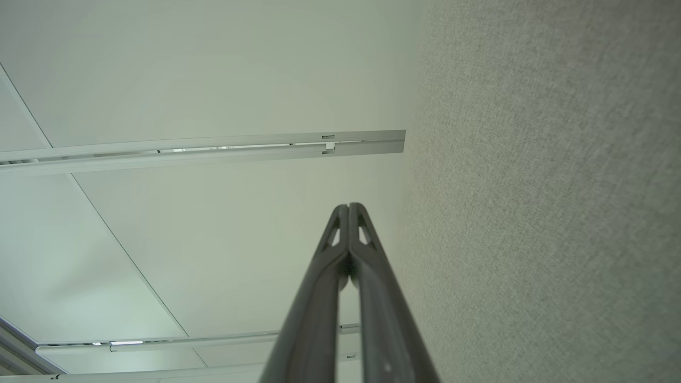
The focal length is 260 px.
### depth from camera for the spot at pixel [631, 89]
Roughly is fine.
About 10 cm.

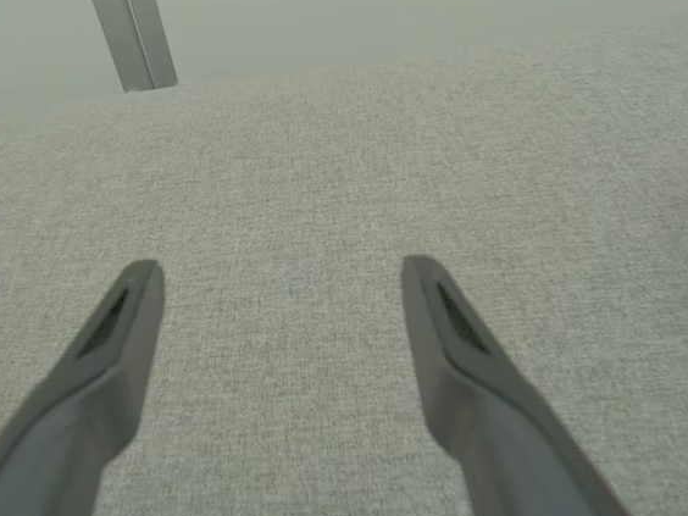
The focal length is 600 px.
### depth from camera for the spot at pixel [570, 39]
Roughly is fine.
About 40 cm.

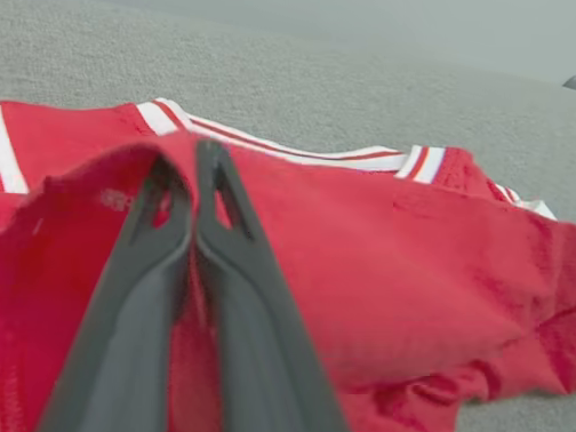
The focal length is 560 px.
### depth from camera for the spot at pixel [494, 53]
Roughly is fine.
About 93 cm.

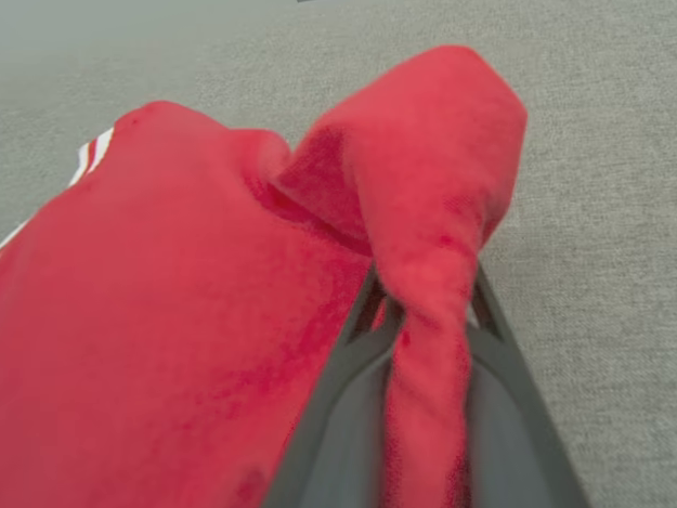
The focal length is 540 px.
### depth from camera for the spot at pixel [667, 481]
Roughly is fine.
About 12 cm.

